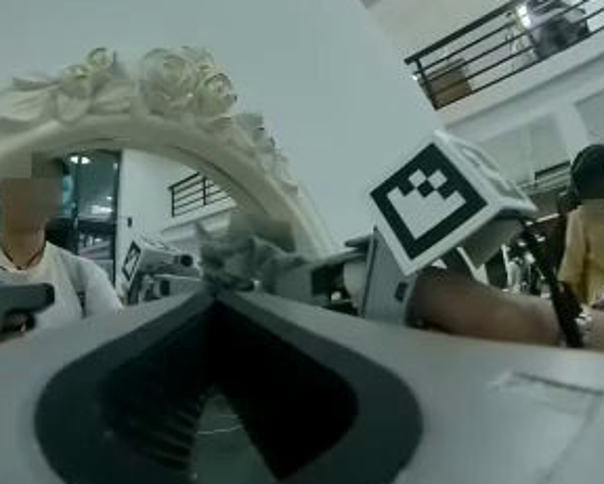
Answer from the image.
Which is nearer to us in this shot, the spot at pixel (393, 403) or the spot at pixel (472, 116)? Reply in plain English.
Going with the spot at pixel (393, 403).

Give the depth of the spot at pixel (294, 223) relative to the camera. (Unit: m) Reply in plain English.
It's 0.37 meters away.

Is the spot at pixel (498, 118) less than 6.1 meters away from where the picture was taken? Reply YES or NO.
YES

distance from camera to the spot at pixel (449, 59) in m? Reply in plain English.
I'd say 3.59 meters.

